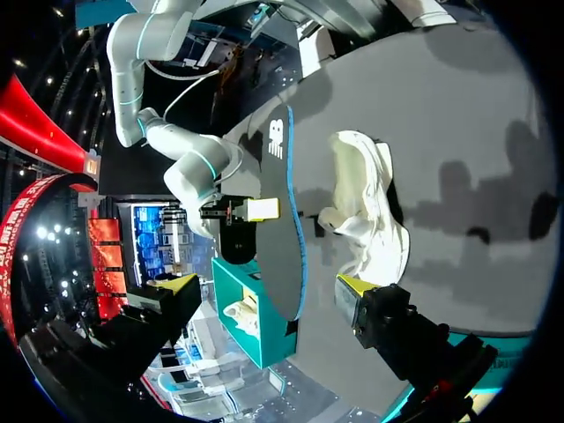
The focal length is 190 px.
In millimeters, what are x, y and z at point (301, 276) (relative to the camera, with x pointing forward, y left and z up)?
(166, -26, -62)

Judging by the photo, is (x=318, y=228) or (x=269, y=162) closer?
(x=269, y=162)

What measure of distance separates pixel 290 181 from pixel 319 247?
303 mm

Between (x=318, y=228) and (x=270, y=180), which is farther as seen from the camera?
(x=318, y=228)

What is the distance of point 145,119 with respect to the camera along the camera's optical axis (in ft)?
1.503

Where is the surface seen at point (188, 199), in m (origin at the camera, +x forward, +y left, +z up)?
(0.394, 0.196, 0.023)

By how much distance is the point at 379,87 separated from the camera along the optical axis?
0.287 m

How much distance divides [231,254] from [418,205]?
0.330m

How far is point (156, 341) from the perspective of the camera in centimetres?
5.3

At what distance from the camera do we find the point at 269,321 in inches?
17.30

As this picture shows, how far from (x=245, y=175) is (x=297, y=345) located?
0.681 metres

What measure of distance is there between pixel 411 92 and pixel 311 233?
41.0cm

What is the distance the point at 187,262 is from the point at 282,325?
5682 mm

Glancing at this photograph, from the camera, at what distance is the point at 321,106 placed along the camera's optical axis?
425 mm

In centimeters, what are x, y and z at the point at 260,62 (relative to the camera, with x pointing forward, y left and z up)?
(206.4, 19.8, 213.0)

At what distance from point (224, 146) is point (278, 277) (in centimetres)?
34.5

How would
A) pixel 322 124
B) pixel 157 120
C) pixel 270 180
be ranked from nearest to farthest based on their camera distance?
pixel 270 180
pixel 322 124
pixel 157 120

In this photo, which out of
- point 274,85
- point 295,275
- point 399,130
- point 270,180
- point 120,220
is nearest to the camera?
point 295,275

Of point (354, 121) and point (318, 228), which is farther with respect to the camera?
point (318, 228)

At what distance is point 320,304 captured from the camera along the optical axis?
0.438 m

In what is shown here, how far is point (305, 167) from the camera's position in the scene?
0.484 meters

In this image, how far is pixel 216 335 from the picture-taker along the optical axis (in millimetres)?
3744

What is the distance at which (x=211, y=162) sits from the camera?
403 millimetres
